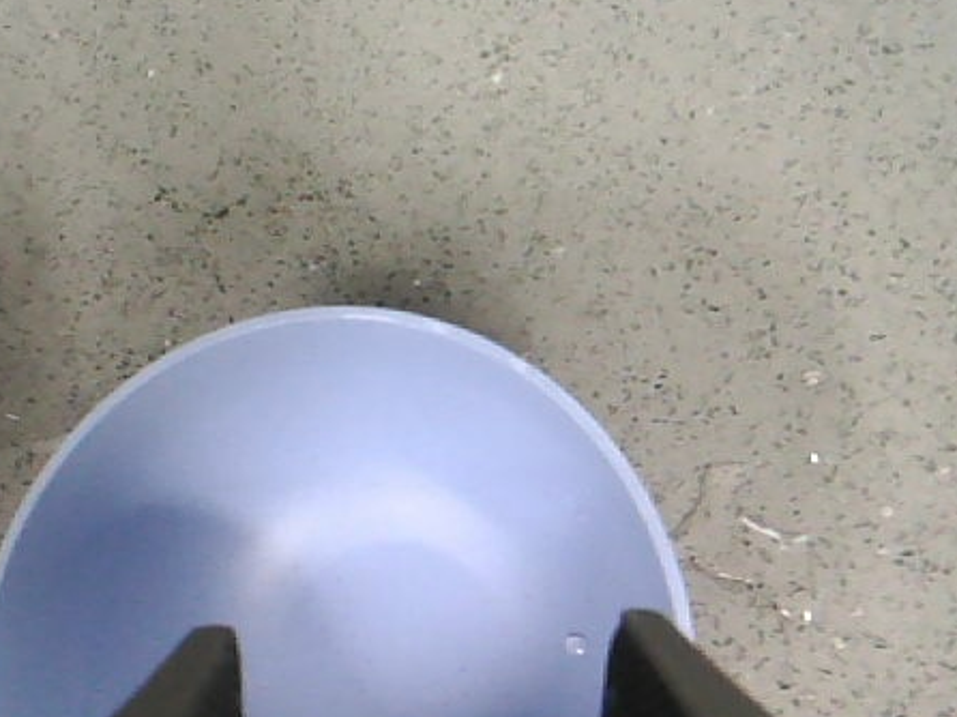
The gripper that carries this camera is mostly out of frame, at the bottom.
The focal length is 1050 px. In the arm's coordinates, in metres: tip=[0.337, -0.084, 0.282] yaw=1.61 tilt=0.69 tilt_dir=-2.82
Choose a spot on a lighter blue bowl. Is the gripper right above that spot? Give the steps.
Lighter blue bowl: at (419, 537)
Where the gripper would land: (574, 712)
Gap right in the picture ≈ -0.040 m
Gap up in the picture ≈ 0.048 m
Picture right, in the arm's axes = (cos(yaw), sin(yaw)) = (cos(1.61), sin(1.61)) = (-0.039, 0.999)
Picture up, in the arm's axes = (-sin(yaw), cos(yaw)) = (-0.999, -0.039)
Move = gap right × picture right + gap up × picture up = -0.040 × (-0.039, 0.999) + 0.048 × (-0.999, -0.039) = (-0.046, -0.042) m
New position = tip + move = (0.337, -0.084) + (-0.046, -0.042) = (0.291, -0.126) m
Distance to move = √((-0.046)² + (-0.042)²) = 0.062 m
Lined up (within 0.02 m)? 0.062 ≥ 0.02, so no
